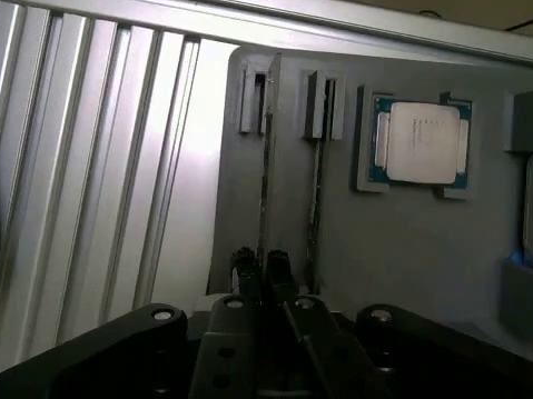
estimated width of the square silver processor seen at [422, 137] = 0.049 meters
